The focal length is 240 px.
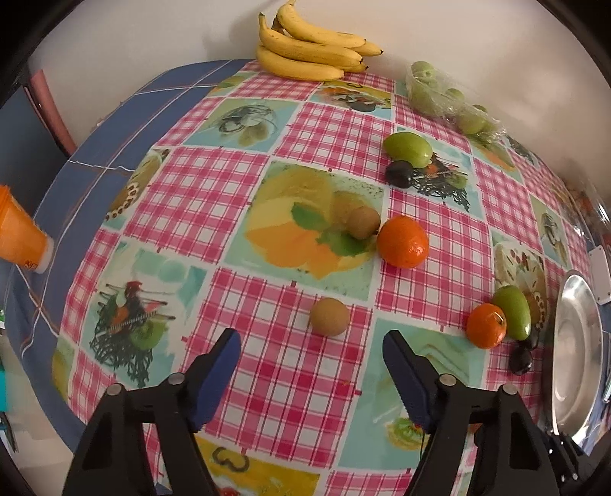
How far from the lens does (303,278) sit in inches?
6.88

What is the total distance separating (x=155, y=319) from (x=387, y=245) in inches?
7.33

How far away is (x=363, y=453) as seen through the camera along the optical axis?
12.5 cm

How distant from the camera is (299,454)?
124mm

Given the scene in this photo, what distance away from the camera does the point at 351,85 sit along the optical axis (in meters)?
0.303

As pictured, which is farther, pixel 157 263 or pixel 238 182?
pixel 238 182

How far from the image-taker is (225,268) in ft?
0.570

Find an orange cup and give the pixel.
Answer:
(19, 232)

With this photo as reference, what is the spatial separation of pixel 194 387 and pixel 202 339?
0.311 ft

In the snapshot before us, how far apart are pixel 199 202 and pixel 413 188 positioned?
21.3 centimetres

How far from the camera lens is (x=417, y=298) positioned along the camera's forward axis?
0.172 meters

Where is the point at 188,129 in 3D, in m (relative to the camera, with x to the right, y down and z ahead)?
(-0.160, -0.183, 0.240)

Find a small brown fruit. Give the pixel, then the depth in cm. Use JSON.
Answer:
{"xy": [329, 316], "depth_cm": 14.5}

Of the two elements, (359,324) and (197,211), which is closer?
(359,324)

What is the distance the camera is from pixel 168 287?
165 mm

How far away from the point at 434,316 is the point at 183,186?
0.261 metres

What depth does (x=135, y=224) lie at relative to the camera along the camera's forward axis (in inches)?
7.29

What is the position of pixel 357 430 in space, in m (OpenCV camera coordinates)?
(0.033, 0.113, 0.133)

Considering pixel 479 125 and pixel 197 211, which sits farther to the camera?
pixel 479 125
